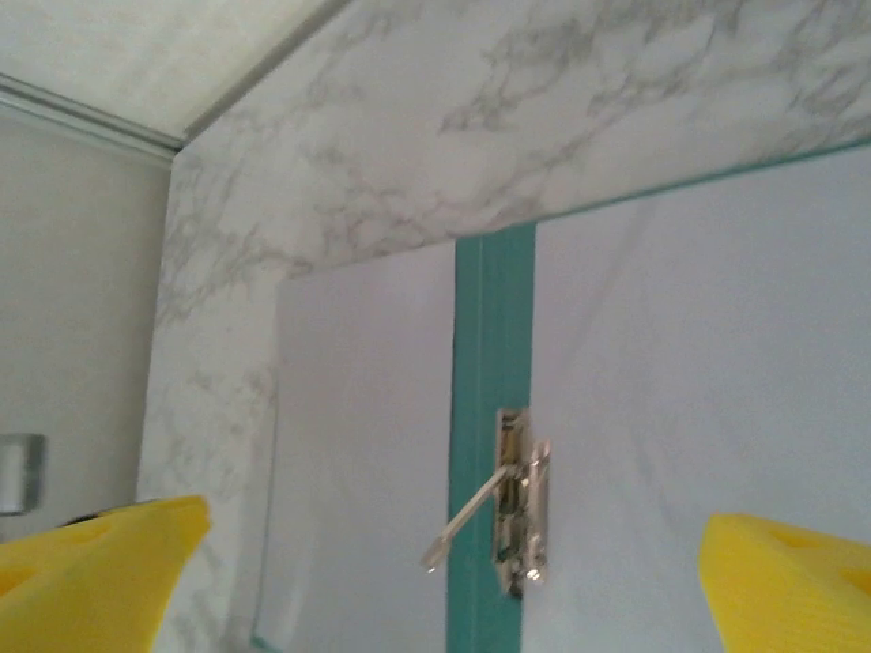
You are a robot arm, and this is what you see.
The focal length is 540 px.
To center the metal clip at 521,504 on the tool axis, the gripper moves 4.3 cm to the right and 12.8 cm down.
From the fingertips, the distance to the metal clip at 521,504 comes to 20.1 cm.
